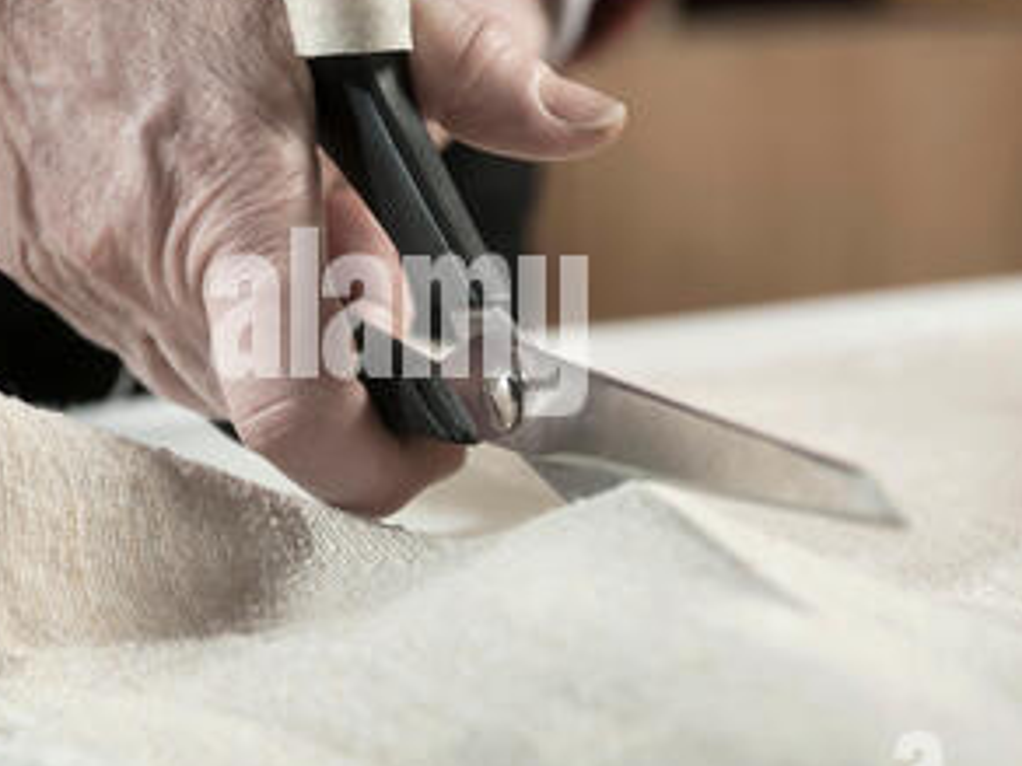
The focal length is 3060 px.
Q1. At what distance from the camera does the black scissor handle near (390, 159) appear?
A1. That's 58.2 cm.

